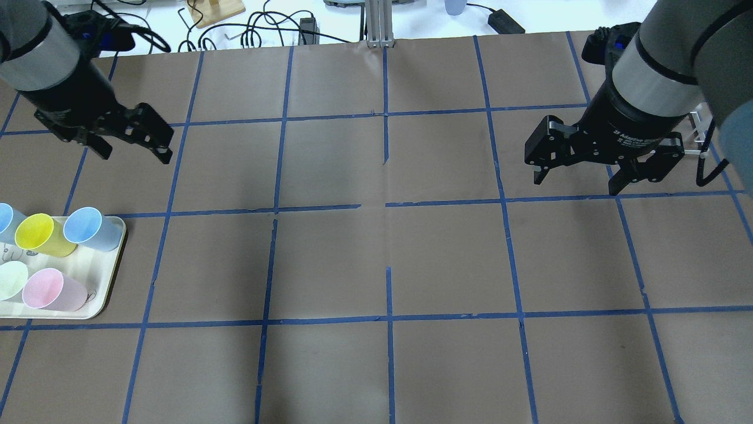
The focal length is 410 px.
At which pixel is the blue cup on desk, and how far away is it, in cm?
(453, 7), 118.8 cm
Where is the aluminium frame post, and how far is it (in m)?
(379, 13), 0.970 m
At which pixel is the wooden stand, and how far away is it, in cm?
(203, 13), 125.9 cm
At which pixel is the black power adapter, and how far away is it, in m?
(309, 33), 1.186 m
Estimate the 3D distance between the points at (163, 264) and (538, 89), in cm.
93.7
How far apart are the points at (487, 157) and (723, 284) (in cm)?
50.2
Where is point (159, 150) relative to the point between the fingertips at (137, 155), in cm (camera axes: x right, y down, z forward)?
4.9, -0.2, -3.4
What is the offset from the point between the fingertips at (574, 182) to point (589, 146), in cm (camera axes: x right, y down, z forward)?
-2.4, -3.2, -8.5
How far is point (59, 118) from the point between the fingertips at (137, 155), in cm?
13.5
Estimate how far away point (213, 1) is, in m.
1.276
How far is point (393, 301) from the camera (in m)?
0.797
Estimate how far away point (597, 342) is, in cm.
74.8
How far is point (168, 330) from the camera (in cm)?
79.9
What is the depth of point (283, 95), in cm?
102.6
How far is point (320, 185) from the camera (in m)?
0.912
